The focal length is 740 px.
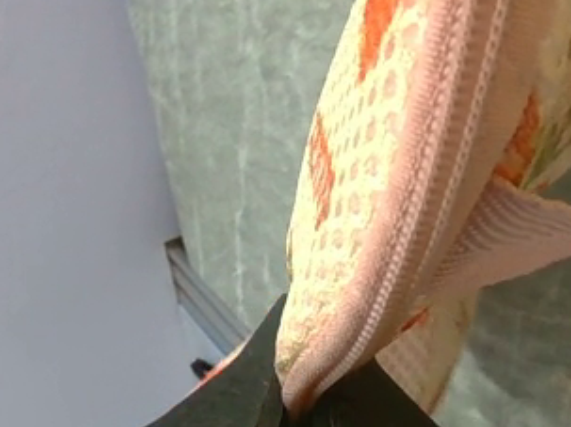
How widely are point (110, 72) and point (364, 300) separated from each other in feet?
2.064

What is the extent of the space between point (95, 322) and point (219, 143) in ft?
1.027

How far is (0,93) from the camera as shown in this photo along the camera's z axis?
0.629m

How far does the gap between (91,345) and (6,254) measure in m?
0.133

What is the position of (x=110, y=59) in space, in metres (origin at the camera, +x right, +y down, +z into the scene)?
(-0.151, -0.134, 0.659)

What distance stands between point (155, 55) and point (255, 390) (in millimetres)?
517

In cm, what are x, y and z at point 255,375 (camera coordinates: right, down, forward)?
(-0.4, 2.2, 10.0)

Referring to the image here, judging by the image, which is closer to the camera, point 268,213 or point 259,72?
point 259,72

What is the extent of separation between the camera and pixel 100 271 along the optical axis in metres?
0.730

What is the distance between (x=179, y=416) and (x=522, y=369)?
23.2 centimetres

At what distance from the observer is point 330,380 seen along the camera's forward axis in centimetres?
9.4

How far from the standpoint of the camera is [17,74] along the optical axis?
629 millimetres

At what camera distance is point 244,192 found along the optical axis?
0.506 m

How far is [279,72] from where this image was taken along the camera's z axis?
39.6cm

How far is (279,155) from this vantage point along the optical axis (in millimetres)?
428

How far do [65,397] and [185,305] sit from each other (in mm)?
151

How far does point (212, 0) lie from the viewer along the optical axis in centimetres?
44.5

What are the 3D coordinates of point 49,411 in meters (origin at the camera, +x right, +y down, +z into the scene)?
(-0.235, 0.199, 0.759)

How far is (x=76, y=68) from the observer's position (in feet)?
2.130
